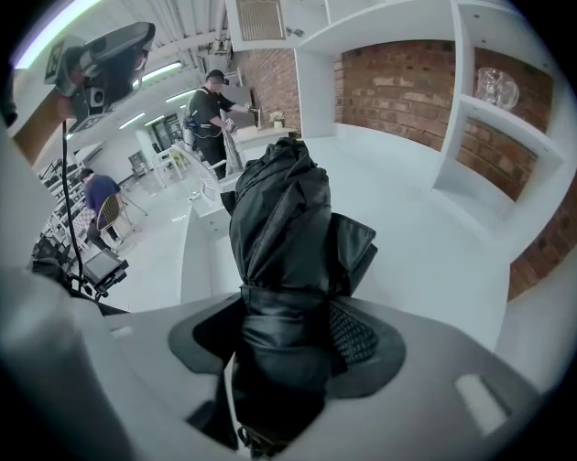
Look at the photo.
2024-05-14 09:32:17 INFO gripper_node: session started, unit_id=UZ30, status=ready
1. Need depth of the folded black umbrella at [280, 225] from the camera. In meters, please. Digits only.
0.09
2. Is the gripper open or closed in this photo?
The gripper appears to be closed around a black item.
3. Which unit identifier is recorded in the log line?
UZ30
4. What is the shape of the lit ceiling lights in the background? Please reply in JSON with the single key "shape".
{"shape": "long and straight"}
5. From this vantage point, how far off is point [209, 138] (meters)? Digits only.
1.43
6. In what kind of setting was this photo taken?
The photo was taken in a bright indoor room with white shelving, brick wall sections and ceiling lights.
